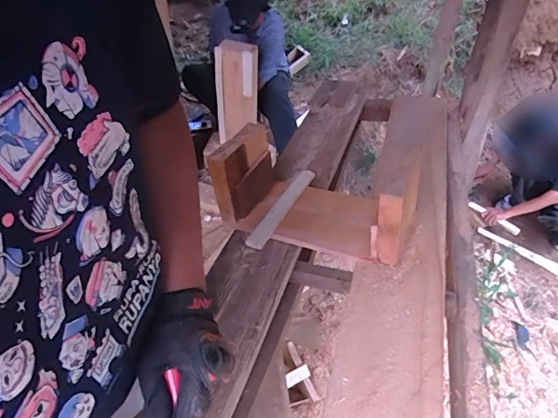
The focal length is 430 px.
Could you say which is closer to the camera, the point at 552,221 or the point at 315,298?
the point at 315,298

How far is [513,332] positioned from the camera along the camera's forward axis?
1924 mm

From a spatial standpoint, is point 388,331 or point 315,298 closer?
point 388,331

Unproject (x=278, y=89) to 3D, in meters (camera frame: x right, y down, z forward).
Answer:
(-0.001, -0.619, 2.235)

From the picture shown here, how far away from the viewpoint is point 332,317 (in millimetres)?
1501

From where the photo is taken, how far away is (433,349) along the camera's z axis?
688 mm

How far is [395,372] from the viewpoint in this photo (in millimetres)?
671

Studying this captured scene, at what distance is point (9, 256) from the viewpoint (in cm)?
24.2

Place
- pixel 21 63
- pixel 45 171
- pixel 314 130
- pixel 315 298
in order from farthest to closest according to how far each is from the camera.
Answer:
pixel 315 298
pixel 314 130
pixel 45 171
pixel 21 63

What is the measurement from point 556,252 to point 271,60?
1.813 meters

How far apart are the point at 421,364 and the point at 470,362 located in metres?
0.101

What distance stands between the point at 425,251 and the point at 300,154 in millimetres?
467

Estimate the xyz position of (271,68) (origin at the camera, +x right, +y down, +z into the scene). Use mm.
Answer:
(-40, -747, 2287)

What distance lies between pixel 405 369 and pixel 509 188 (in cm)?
205.9

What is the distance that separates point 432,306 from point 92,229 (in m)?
0.621

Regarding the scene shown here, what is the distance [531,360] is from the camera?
1.860m

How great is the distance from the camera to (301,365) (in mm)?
1303

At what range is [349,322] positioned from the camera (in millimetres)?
751

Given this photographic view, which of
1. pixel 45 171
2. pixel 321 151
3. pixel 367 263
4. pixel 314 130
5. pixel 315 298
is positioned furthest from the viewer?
pixel 315 298

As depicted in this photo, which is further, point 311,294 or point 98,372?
point 311,294

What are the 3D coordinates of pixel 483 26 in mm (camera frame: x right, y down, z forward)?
(591, -527, 1240)

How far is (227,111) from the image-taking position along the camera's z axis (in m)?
1.998

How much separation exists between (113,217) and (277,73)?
6.956ft
